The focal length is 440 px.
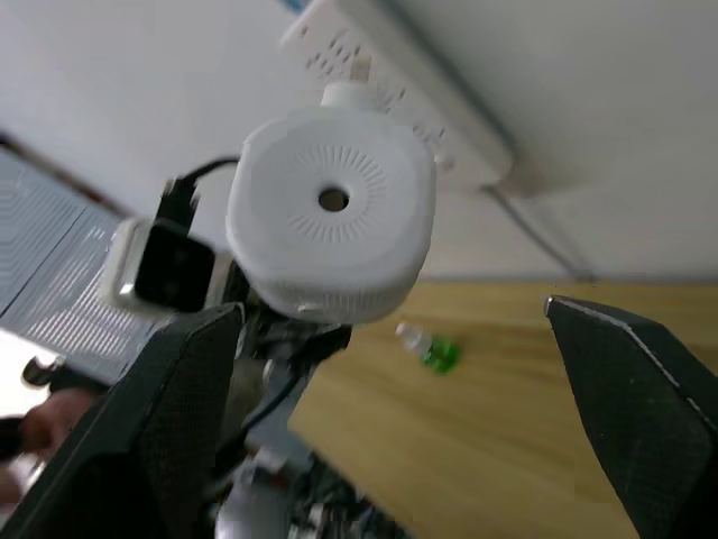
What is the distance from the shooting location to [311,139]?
0.419 ft

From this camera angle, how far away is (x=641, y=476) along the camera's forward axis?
7.0 cm

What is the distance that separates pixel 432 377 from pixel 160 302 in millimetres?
379

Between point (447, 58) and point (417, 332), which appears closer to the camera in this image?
point (447, 58)

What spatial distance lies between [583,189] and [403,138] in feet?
0.88

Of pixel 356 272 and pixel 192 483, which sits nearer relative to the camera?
pixel 192 483

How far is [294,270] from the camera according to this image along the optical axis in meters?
0.11

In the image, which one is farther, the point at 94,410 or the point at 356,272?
the point at 356,272

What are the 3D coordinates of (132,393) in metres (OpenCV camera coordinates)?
(-0.034, 0.019, 0.064)

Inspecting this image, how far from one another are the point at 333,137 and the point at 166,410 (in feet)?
0.29

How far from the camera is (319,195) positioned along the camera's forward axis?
0.12m

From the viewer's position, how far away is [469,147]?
12.54 inches

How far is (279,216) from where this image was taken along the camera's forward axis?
118 millimetres

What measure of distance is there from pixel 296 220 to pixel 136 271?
0.12m

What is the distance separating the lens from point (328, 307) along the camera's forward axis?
0.386 feet

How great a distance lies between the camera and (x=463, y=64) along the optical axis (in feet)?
0.96

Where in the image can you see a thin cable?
[532, 230]

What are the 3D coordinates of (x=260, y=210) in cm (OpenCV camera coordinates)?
(-2.7, -1.5, 11.7)
